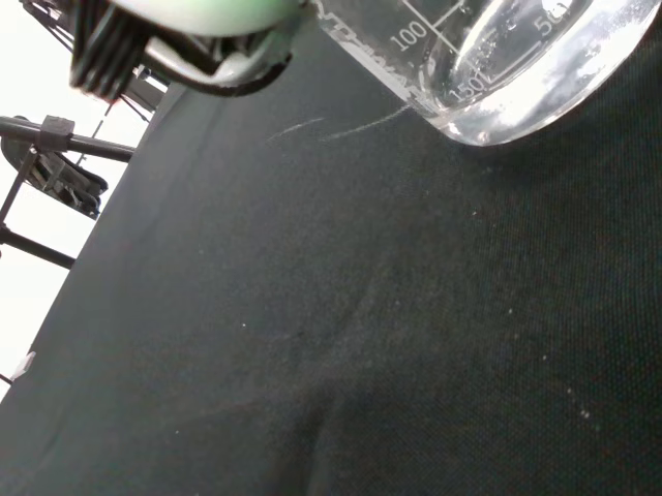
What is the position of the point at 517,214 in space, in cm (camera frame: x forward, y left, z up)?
(13.4, -3.9, 0.7)

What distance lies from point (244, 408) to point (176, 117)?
435mm

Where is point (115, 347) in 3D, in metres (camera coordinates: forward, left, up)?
(0.335, 0.115, -0.052)

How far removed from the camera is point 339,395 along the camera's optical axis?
0.496 ft

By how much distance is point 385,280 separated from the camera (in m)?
0.162

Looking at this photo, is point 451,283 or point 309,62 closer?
point 451,283

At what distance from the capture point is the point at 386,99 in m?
0.220

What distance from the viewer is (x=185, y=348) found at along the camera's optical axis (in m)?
0.251

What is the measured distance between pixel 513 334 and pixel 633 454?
33mm

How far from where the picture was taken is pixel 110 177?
3.924m

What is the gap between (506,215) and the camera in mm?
137

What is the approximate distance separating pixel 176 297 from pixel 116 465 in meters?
0.080

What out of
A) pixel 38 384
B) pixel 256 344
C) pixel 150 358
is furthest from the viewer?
pixel 38 384

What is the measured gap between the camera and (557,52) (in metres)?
0.131

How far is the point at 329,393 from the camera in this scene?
6.11 inches

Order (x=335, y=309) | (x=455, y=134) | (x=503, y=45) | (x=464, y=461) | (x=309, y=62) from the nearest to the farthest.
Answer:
(x=464, y=461), (x=503, y=45), (x=455, y=134), (x=335, y=309), (x=309, y=62)

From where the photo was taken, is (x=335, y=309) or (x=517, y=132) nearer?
(x=517, y=132)

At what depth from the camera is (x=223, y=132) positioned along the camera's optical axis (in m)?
0.391

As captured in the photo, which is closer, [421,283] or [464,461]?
[464,461]

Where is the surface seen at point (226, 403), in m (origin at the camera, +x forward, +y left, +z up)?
(0.197, 0.034, -0.048)

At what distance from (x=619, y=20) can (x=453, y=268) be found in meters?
0.061

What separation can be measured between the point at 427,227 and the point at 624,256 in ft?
0.189
